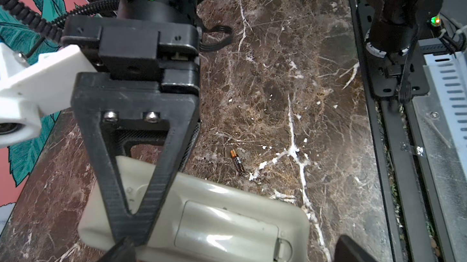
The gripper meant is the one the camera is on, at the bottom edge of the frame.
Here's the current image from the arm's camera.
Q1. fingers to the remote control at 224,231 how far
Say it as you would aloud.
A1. One inch.

